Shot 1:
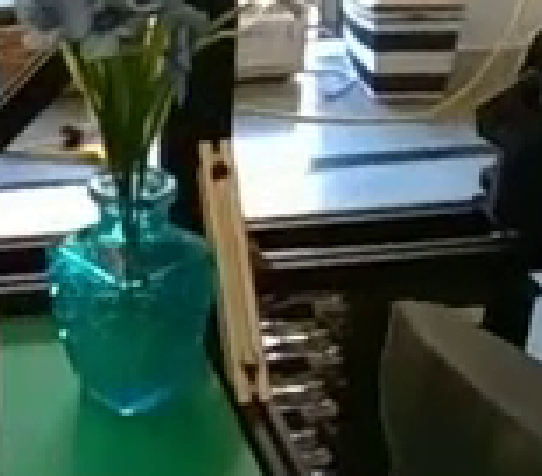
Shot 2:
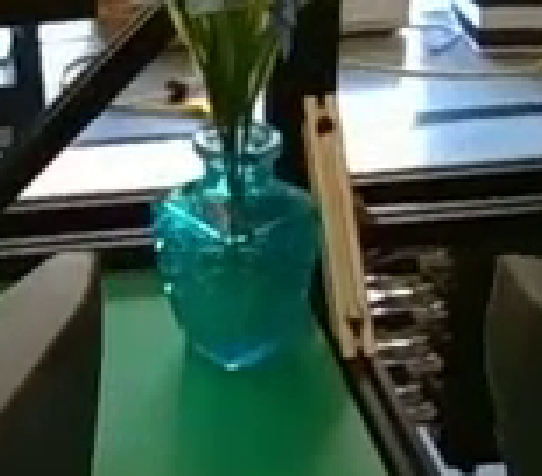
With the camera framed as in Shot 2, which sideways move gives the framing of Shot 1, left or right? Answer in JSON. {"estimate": "right"}
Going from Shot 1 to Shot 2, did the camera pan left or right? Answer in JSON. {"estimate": "left"}
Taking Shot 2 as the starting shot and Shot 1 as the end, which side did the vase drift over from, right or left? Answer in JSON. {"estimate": "right"}
